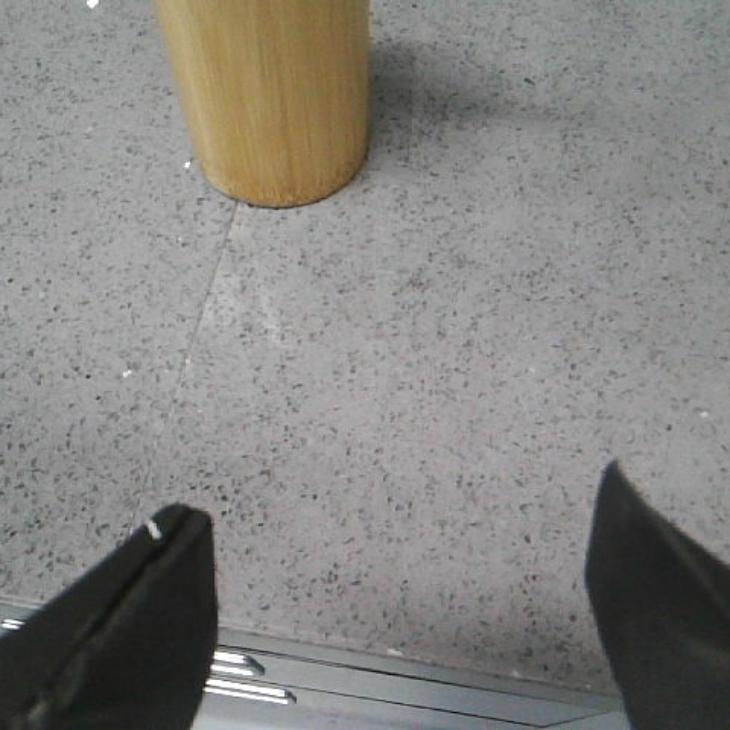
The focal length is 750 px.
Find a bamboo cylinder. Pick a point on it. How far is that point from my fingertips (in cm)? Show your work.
Where the fingertips would meet: at (402, 552), depth ≈ 11.7 cm
Bamboo cylinder: at (271, 72), depth ≈ 27.1 cm
Forward = object depth - fingertip depth = 27.1 - 11.7 = 15.4 cm
Right of the fingertips ≈ -4.3 cm
Down from the fingertips ≈ -13.1 cm
Total distance = √(forward² + right² + down²) = √(15.4² + (-4.3)² + (-13.1)²) = 20.7 cm
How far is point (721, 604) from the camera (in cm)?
8.0
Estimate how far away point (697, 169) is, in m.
0.34
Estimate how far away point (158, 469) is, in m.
0.27
